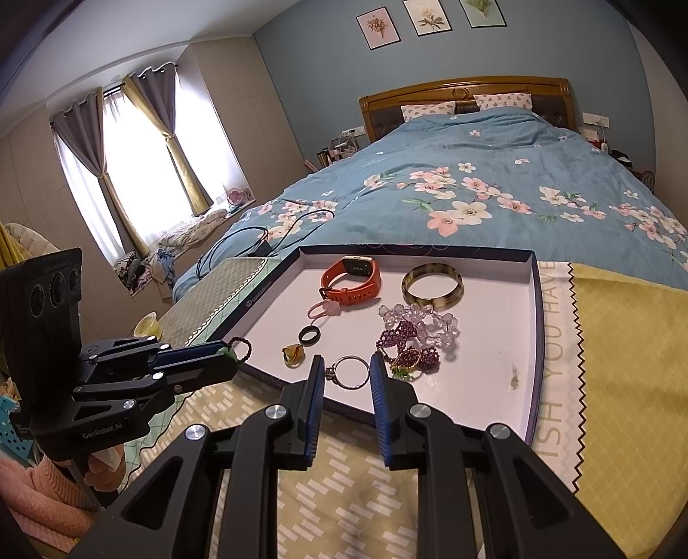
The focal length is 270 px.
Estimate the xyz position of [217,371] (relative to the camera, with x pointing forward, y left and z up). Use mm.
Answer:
(141, 76, -44)

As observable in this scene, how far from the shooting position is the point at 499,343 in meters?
0.18

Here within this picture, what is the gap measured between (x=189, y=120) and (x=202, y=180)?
683mm

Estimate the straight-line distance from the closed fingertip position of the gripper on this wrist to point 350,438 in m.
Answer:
0.07

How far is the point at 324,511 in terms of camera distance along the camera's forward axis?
0.13 meters

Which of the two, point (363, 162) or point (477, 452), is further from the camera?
point (363, 162)

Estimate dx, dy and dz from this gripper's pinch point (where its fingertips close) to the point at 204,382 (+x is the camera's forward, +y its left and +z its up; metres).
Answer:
(0.004, 0.083, -0.012)

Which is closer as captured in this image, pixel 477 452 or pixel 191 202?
pixel 477 452

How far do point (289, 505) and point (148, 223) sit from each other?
101.53 inches

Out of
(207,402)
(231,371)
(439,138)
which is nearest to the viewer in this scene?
(231,371)

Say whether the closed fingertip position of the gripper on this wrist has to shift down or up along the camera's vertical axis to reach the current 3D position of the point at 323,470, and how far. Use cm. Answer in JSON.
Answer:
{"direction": "down", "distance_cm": 8.1}

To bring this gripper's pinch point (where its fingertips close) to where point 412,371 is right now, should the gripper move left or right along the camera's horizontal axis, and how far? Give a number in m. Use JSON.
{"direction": "right", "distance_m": 0.050}

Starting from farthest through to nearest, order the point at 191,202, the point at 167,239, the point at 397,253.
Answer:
the point at 191,202, the point at 167,239, the point at 397,253

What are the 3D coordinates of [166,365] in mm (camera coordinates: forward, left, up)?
(139, 116, -44)

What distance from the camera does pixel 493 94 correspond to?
1.24m

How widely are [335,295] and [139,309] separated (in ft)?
6.74

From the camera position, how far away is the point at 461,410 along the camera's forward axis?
0.509 ft

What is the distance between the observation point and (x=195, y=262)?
1.95 meters

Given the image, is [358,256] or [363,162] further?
[363,162]

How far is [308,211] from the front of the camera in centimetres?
94.2

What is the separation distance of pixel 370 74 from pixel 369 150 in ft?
3.55

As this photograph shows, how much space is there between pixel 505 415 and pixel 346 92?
8.779ft

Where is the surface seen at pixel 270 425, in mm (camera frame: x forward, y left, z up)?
(72, 23, -39)

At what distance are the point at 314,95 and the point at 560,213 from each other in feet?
8.53

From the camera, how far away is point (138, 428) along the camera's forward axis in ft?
0.29

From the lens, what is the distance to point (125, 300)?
1482 millimetres

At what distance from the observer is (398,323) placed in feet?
0.73
